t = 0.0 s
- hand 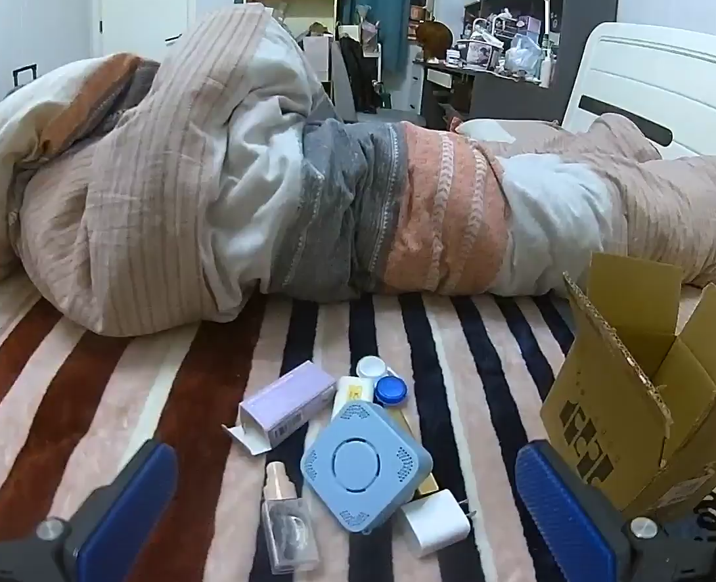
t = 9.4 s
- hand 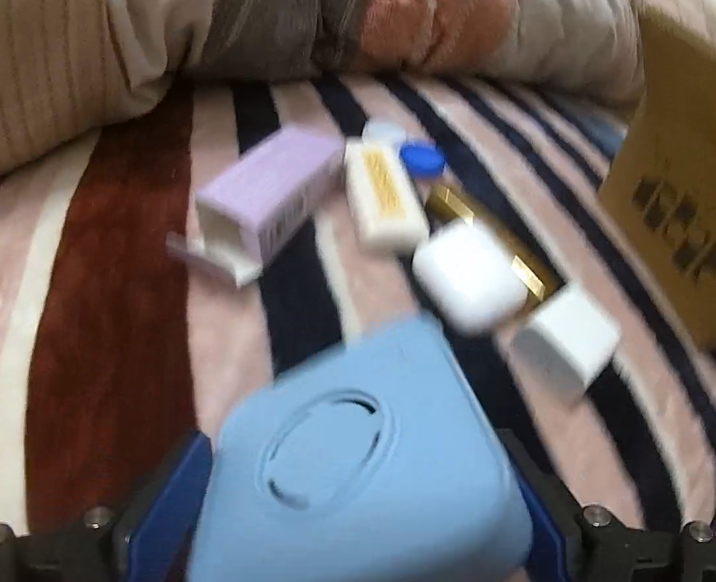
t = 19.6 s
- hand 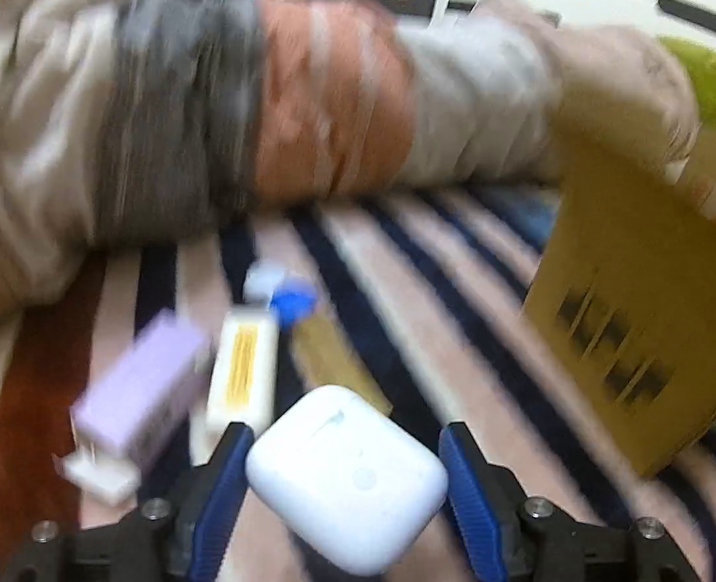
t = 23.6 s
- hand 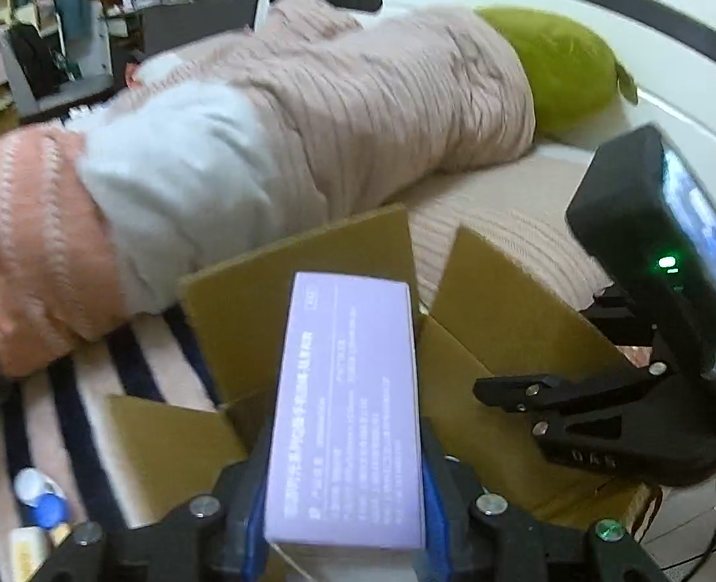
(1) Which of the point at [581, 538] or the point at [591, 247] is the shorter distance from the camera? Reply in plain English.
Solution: Depth-wise, of the point at [581, 538] and the point at [591, 247], the nearer is the point at [581, 538].
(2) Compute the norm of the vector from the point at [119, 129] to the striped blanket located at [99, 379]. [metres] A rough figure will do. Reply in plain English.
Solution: The 3D distance between the point at [119, 129] and the striped blanket located at [99, 379] comes to 0.23 meters.
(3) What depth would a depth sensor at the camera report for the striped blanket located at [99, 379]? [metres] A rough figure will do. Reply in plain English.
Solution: Seen from the camera, the striped blanket located at [99, 379] lies at a depth of 0.31 meters.
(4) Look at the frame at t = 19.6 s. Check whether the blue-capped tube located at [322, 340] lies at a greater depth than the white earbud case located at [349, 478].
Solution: yes
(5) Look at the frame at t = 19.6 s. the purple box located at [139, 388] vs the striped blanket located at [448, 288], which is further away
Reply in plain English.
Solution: When the purple box located at [139, 388] and the striped blanket located at [448, 288] are compared by camera distance, the farther is the striped blanket.
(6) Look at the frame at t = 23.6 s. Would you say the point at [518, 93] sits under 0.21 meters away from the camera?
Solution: no
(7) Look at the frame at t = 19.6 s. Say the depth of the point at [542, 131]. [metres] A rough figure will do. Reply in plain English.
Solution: The point at [542, 131] appears at a camera distance of 0.37 meters.
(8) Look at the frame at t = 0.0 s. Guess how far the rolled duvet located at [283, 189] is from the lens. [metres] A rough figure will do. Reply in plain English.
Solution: The distance from the camera to the rolled duvet located at [283, 189] is 0.36 meters.
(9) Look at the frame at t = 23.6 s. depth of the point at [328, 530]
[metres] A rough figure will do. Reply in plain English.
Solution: The point at [328, 530] is at a depth of 0.08 meters.
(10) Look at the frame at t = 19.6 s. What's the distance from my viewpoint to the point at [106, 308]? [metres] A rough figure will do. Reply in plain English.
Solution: The point at [106, 308] lies at roughly 0.26 meters from the camera.
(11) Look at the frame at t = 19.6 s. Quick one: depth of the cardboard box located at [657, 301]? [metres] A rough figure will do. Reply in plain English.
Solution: The cardboard box located at [657, 301] sits 0.16 meters from the camera.
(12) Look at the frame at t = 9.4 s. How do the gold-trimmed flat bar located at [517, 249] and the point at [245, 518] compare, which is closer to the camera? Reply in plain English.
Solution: Of the gold-trimmed flat bar located at [517, 249] and the point at [245, 518], the camera is closer to the point at [245, 518].
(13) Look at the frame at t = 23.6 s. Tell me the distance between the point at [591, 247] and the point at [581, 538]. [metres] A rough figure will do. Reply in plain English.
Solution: The segment joining the point at [591, 247] and the point at [581, 538] has a length of 0.08 meters.
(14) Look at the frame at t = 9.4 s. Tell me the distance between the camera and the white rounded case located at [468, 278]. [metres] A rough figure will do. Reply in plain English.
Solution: The distance from the camera to the white rounded case located at [468, 278] is 0.18 meters.
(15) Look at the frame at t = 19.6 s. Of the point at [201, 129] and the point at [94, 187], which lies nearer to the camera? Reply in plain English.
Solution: For the point at [201, 129] versus the point at [94, 187], closer to the camera is the point at [94, 187].
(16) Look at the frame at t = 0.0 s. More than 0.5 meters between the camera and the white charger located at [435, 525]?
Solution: no
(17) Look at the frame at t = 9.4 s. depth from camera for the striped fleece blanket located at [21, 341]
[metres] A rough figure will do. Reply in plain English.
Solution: As far as I can tell, the striped fleece blanket located at [21, 341] is 0.14 meters from the camera.
